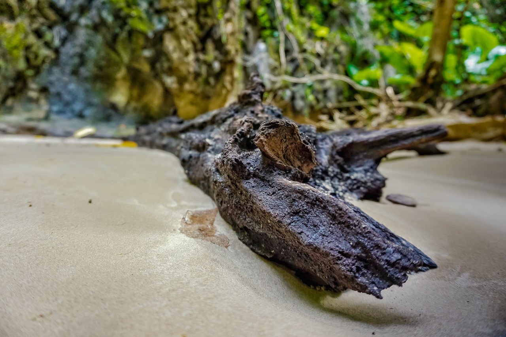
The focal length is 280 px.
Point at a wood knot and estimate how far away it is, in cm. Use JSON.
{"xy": [285, 145], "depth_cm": 64.8}
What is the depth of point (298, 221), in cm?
53.9
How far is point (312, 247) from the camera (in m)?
0.51
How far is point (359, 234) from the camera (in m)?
0.50
